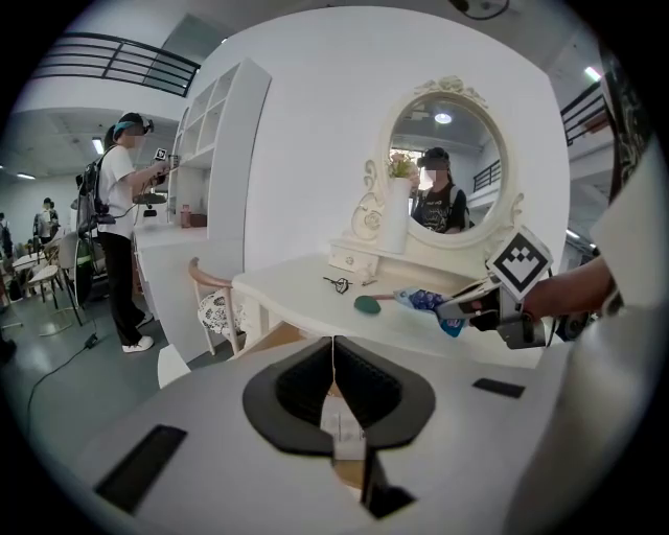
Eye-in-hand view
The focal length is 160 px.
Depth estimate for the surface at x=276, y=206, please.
~31.1 in
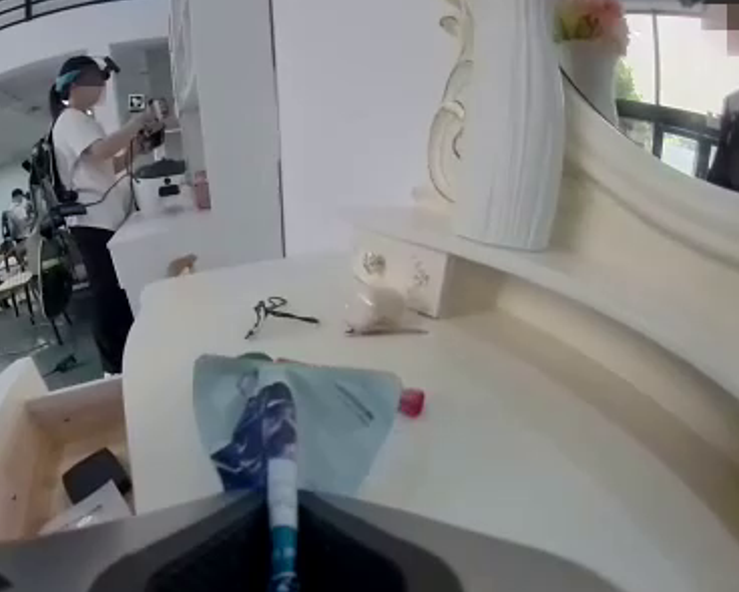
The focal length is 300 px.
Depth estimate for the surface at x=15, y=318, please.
~61.7 in
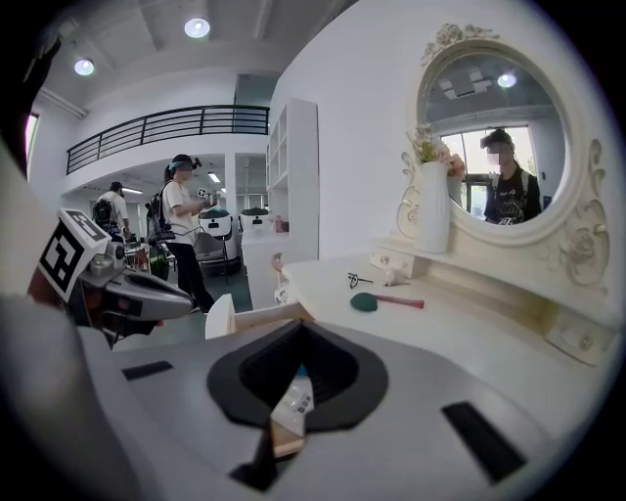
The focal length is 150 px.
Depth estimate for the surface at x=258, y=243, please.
~40.2 in
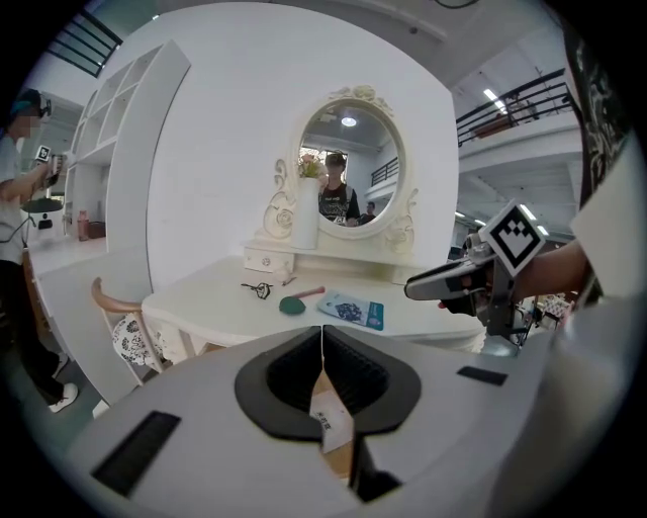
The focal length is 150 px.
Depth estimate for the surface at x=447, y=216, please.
~26.7 in
